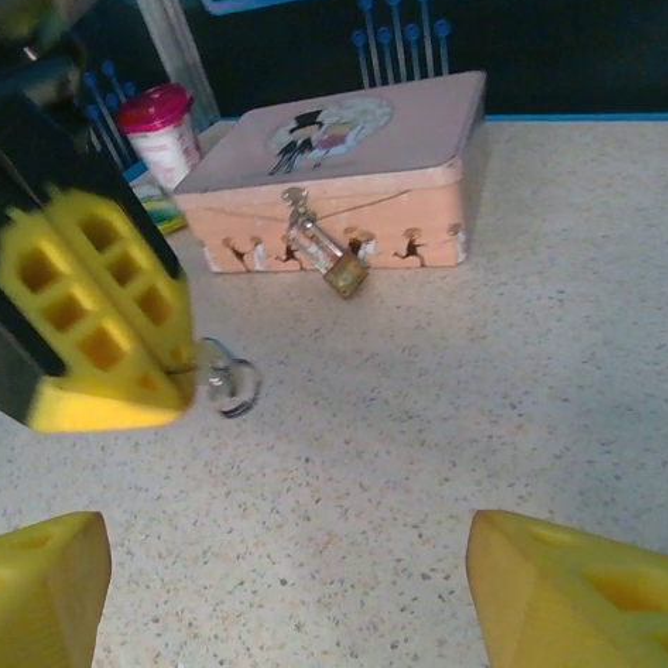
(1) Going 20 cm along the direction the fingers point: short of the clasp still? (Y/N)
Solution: Y
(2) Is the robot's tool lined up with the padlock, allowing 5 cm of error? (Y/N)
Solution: N
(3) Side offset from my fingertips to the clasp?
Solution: right by 1.3 cm
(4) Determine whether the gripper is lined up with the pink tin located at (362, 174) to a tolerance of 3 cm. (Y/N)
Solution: N
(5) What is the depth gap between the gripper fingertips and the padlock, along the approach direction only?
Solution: ~34.2 cm
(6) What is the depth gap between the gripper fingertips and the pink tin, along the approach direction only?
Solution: ~34.3 cm
